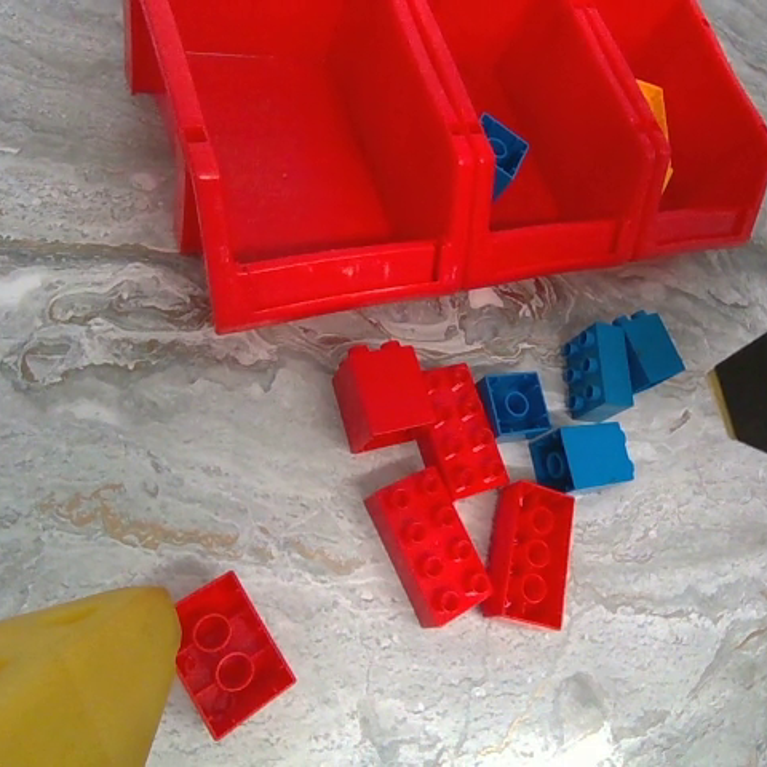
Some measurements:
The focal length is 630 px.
Q: If a sheet were pulled sideways across the picture so it covered the red lego located at column 529, row 547 before the red plastic brick located at column 232, row 667, which side would it come from, right or left?
A: Right.
Q: A box must be placed so both the red lego located at column 529, row 547 and the red plastic brick located at column 232, row 667 are to its right in the image. Which one should it sit just beside, the red plastic brick located at column 232, row 667 or the red lego located at column 529, row 547?
A: The red plastic brick.
